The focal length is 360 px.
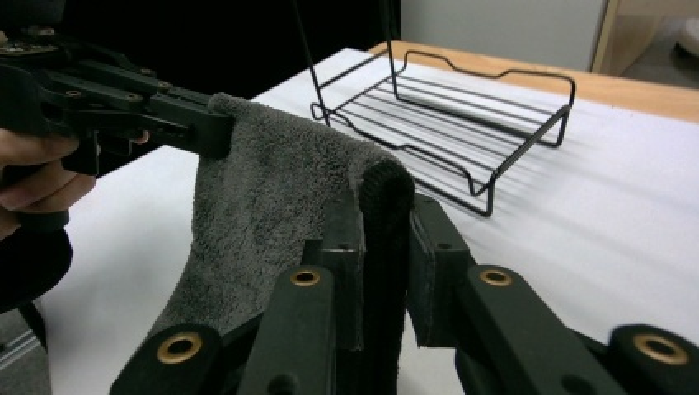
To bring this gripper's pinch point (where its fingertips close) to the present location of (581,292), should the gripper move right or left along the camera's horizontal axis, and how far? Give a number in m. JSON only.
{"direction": "right", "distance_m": 0.133}

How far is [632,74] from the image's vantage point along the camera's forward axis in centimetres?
141.1

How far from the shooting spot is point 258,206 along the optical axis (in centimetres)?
16.8

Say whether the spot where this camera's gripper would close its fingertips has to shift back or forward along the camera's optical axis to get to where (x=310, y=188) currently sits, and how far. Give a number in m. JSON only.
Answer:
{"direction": "forward", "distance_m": 0.024}

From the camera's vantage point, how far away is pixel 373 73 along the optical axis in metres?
0.517

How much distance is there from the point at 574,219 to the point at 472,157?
0.104 metres

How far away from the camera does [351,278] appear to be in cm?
7.6

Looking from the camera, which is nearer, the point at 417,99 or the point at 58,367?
the point at 58,367

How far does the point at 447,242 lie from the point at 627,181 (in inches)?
10.87

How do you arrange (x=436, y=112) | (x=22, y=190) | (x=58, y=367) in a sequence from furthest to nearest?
(x=436, y=112) → (x=58, y=367) → (x=22, y=190)

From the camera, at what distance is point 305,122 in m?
0.151

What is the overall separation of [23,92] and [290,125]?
11.8 cm

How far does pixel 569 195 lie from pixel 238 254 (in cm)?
24.7

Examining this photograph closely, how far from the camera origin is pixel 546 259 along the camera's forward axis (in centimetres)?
23.8

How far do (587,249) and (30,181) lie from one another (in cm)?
33.8

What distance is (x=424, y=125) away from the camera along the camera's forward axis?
386mm

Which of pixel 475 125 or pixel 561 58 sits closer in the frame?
pixel 475 125

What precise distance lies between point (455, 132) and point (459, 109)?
0.047 metres

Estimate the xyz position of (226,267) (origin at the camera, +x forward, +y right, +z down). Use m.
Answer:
(0.181, -0.061, 0.035)

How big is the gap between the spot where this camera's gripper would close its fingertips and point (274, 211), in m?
0.064

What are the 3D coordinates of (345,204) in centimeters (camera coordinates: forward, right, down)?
(9.7, -0.1, 0.2)

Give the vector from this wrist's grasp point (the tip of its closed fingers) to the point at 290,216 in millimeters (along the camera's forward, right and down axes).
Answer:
(38, -33, -1)

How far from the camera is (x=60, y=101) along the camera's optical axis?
6.06 inches

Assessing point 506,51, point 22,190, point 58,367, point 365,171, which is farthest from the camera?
point 506,51

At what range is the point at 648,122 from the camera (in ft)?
1.038

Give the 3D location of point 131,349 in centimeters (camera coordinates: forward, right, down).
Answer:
(25.3, -15.5, 10.8)

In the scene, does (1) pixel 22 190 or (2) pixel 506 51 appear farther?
(2) pixel 506 51
